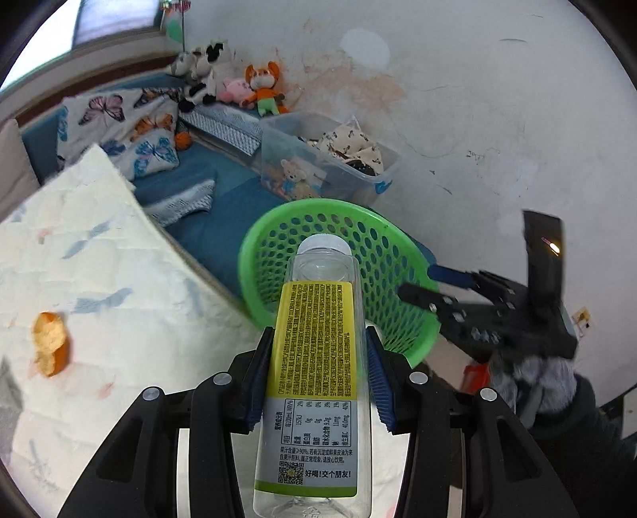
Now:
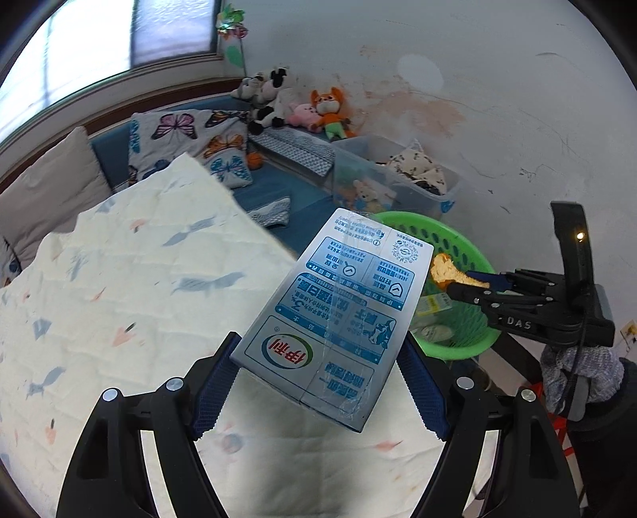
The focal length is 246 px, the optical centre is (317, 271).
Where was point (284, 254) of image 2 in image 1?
[176, 261]
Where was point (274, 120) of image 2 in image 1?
[205, 98]
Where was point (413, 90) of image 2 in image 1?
[355, 65]
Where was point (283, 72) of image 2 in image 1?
[220, 46]
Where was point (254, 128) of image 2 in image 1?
[184, 106]
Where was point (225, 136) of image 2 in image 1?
[154, 117]
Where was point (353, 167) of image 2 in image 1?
[282, 146]
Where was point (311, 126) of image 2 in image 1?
[243, 103]
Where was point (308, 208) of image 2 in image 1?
[234, 191]
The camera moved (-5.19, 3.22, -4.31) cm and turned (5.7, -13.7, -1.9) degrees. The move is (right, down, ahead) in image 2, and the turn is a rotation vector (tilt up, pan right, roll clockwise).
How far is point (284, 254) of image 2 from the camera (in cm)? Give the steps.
Same point in image 1: (176, 261)
Lens distortion: too large to triangulate
Depth by eye ≈ 31.4 cm
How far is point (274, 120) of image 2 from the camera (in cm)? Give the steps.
Same point in image 1: (205, 98)
Lens distortion: too large to triangulate
Depth by eye ≈ 101.4 cm
